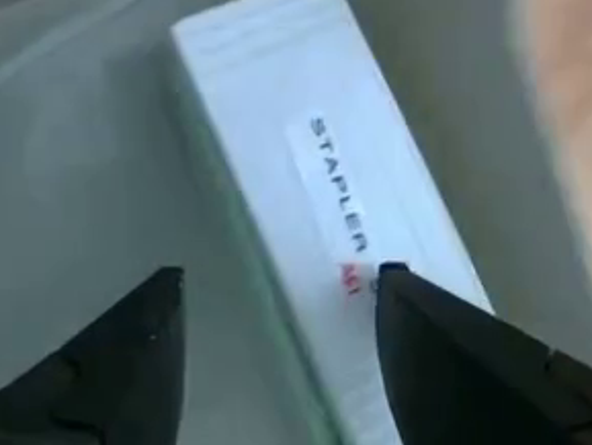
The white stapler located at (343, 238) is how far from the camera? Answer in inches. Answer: 4.4 in
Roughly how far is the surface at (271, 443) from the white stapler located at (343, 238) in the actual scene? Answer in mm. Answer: 77 mm
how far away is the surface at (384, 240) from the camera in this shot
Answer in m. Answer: 0.115 m
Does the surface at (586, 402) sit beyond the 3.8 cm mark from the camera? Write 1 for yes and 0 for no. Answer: 1
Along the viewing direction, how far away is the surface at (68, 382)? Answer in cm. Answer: 6.6 cm
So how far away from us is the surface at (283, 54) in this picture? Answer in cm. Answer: 11.1 cm
